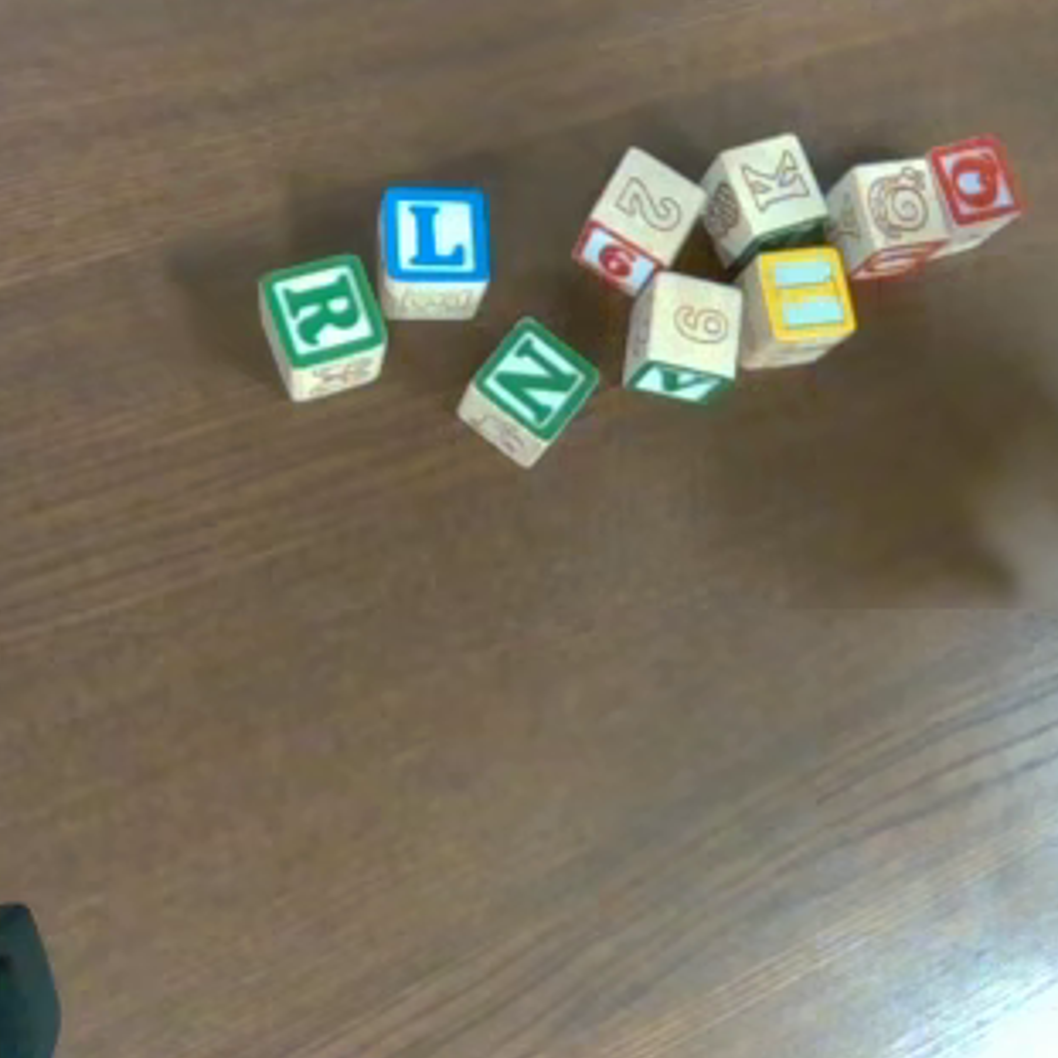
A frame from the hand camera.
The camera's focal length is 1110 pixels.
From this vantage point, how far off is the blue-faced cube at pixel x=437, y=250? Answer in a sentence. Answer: Measured from the camera, the blue-faced cube at pixel x=437, y=250 is 33.2 cm away.
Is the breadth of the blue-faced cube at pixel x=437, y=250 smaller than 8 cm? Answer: Yes.
